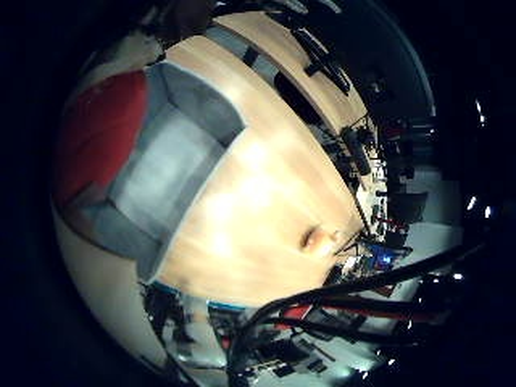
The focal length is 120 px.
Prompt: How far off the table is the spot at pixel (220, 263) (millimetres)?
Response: Around 0 mm.

